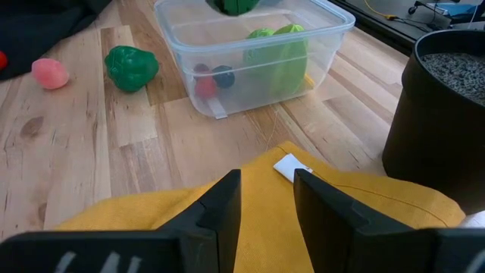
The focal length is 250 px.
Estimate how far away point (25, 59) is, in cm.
30.8
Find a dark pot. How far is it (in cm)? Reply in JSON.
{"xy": [433, 155], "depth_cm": 15.8}
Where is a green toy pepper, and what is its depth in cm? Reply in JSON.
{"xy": [132, 64], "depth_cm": 25.6}
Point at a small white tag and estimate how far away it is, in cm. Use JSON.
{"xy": [285, 166], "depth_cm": 19.3}
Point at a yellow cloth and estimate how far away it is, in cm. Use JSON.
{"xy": [271, 249], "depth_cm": 16.1}
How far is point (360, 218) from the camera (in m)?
0.06
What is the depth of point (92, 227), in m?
0.14
